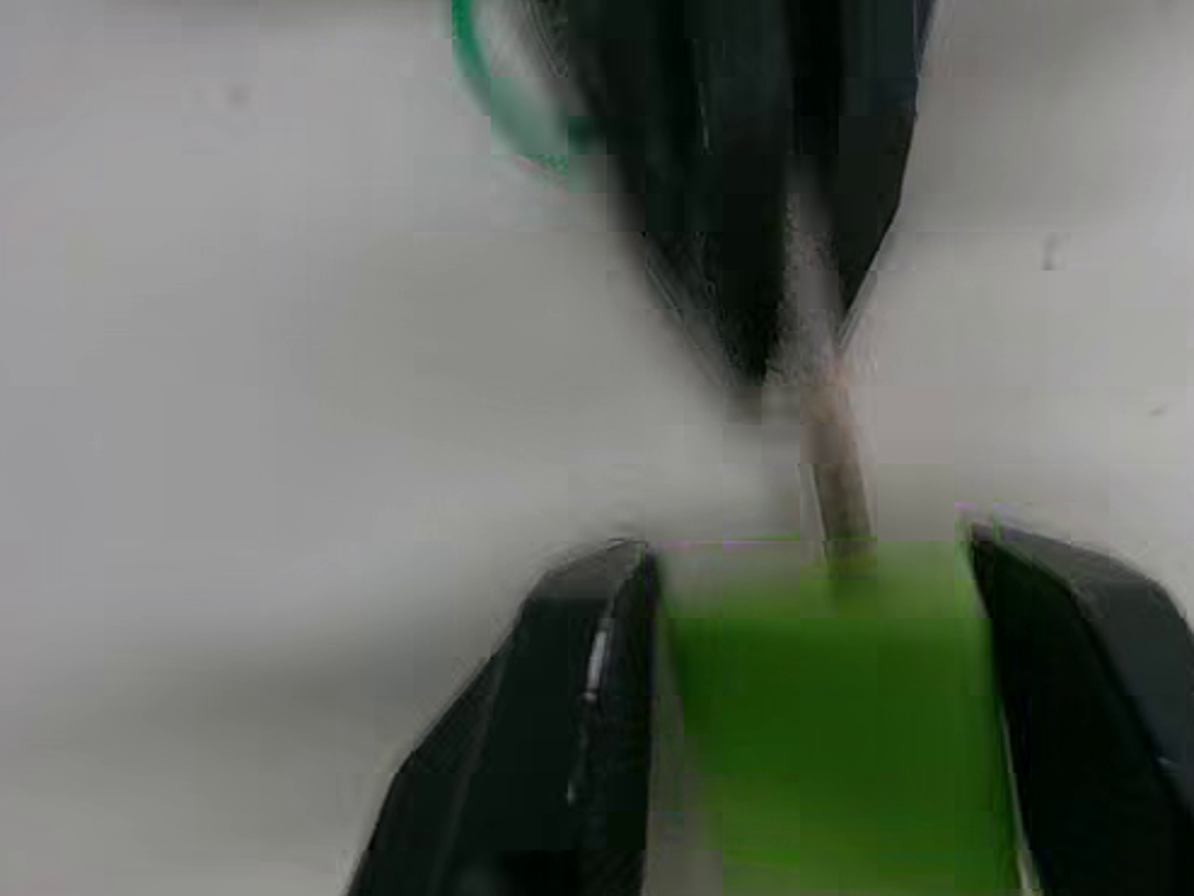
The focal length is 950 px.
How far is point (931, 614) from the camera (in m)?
0.078
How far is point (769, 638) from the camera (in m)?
0.082
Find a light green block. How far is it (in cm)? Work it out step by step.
Pixel: (849, 723)
Edges: (689, 769), (1002, 725)
Span in the image = sqrt((1002 - 689)^2 + (769 - 725)^2) = 316 px
Actual span: about 2.9 cm
Depth = focal length * actual span / span in the image = 950 * 2.9 / 316 = 8.7 cm
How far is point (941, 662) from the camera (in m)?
0.078
